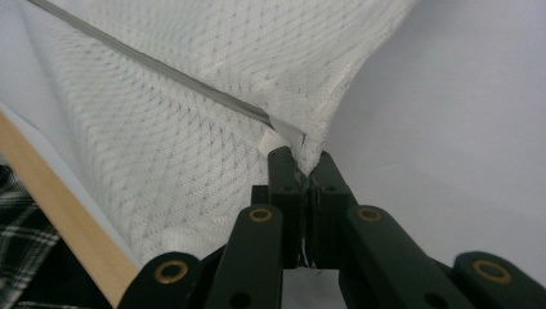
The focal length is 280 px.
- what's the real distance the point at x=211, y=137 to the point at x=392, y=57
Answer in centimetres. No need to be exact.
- about 10 centimeters
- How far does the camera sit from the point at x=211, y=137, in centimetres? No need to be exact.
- about 16 centimeters
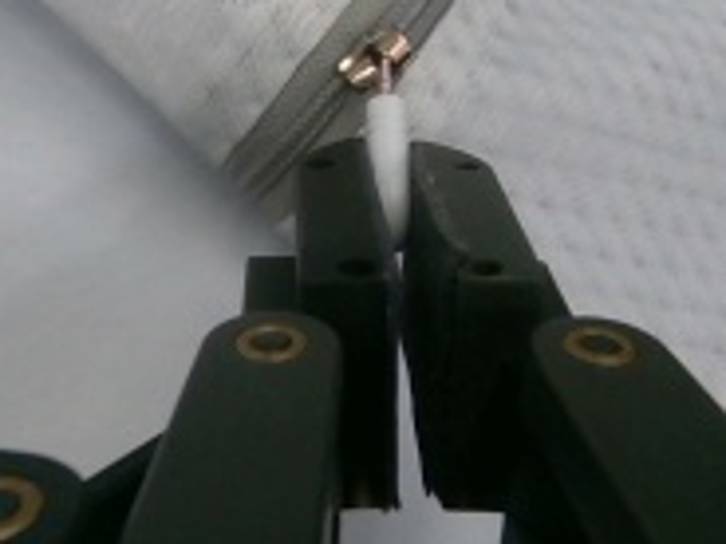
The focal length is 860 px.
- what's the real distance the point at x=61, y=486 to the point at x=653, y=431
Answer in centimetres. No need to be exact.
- about 4 centimeters
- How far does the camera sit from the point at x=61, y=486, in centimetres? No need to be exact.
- about 6 centimeters
